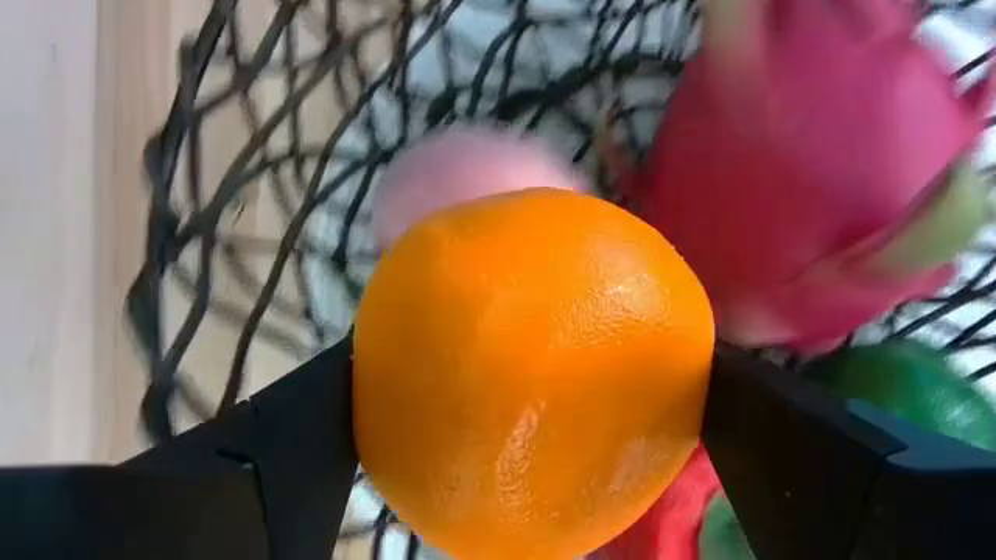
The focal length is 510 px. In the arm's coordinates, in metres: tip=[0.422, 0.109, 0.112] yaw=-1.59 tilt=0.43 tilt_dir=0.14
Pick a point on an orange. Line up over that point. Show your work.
Orange: pixel (529, 366)
Where the gripper would land: (543, 368)
Offset right in the image ≈ -0.003 m
Offset up in the image ≈ 0.004 m
Image right, in the arm's axes = (cos(yaw), sin(yaw)) = (cos(-1.59), sin(-1.59)) = (-0.019, -1.000)
Image up, in the arm's axes = (-sin(yaw), cos(yaw)) = (1.000, -0.019)
Move = offset right × image right + offset up × image up = -0.003 × (-0.019, -1.000) + 0.004 × (1.000, -0.019) = (0.004, 0.003) m
Target = tip + move = (0.422, 0.109) + (0.004, 0.003) = (0.426, 0.112) m
Distance to move = √(0.004² + 0.003²) = 0.005 m
Lined up already (within 0.02 m)? 0.005 < 0.02, so yes
